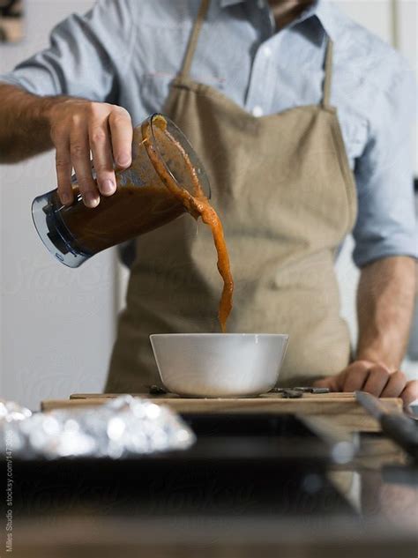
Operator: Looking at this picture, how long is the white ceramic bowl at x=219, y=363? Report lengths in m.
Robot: 0.138 m
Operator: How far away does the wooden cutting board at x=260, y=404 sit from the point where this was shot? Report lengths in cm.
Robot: 121.1 cm
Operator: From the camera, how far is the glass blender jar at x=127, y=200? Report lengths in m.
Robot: 1.299 m
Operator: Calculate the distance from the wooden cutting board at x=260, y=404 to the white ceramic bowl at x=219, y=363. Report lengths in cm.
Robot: 8.6 cm
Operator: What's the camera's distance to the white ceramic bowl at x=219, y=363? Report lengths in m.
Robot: 1.275 m
